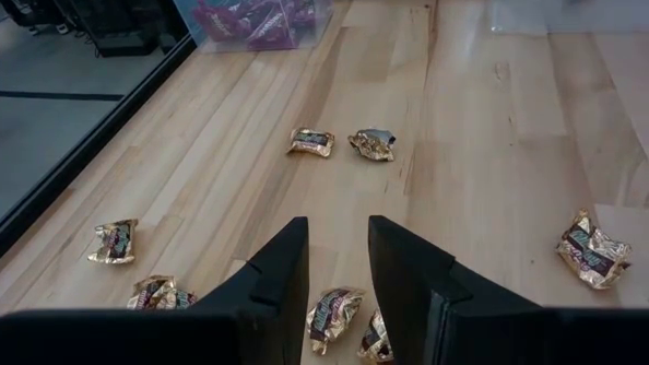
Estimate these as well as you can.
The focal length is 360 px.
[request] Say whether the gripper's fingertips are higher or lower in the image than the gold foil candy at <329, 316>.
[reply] Higher
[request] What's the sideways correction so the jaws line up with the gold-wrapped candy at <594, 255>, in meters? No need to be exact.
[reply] 0.19 meters right
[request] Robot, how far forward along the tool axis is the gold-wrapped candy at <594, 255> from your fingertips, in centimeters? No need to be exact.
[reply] Roughly 11 centimeters
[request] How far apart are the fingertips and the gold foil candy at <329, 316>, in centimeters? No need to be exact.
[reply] Roughly 15 centimeters
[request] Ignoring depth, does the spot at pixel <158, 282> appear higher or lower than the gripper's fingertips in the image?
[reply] Lower
